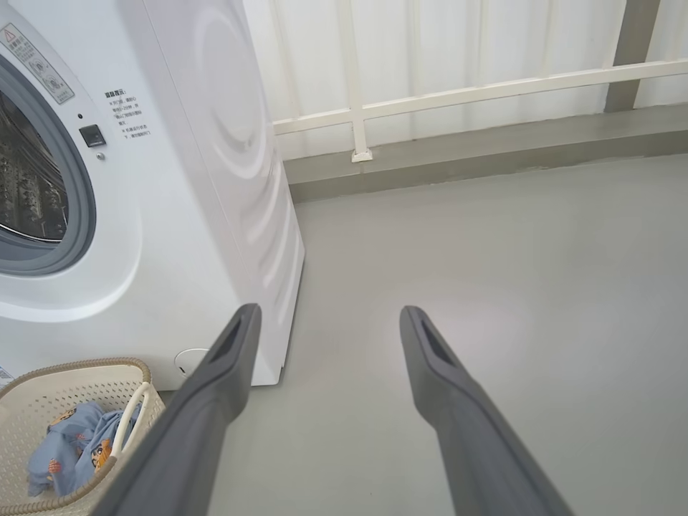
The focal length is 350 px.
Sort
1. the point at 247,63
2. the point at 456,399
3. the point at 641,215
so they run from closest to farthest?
the point at 456,399 → the point at 247,63 → the point at 641,215

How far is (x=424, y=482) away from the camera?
46.3 cm

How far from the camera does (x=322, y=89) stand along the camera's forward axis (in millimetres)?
1148

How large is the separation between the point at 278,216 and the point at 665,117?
121.1cm

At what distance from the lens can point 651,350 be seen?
0.56 metres

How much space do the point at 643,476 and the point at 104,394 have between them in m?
0.76

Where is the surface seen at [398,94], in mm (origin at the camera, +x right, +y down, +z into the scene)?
(174, -526, 1156)

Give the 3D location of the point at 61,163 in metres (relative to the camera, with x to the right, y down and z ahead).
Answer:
(-0.319, -0.107, 0.375)

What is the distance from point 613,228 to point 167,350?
0.94m

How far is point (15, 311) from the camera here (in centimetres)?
50.8

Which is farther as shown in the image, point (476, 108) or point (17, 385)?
point (476, 108)

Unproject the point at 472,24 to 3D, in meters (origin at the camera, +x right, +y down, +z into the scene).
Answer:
(0.368, -0.671, 1.032)

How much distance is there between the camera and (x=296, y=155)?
1.30m

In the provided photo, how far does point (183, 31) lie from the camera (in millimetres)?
378

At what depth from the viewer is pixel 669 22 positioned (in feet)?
3.01

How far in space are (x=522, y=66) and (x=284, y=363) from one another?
108.6 cm

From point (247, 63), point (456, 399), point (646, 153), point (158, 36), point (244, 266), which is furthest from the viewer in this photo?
point (646, 153)

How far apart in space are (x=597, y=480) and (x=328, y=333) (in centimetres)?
44.2

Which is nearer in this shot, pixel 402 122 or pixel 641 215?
pixel 641 215

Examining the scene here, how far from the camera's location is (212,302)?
1.556ft

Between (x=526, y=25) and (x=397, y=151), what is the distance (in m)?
0.49

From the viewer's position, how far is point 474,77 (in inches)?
44.05
